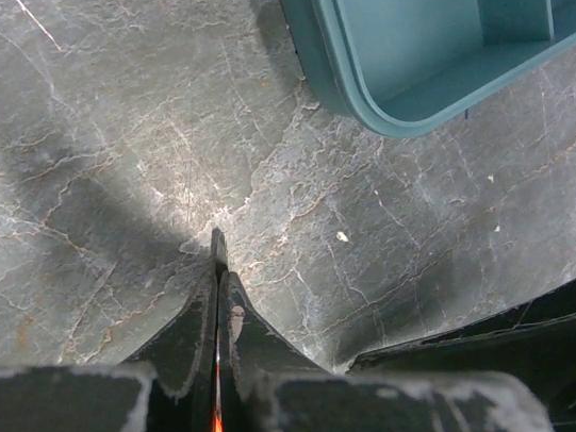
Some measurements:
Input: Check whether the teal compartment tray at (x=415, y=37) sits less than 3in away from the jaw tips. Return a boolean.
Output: False
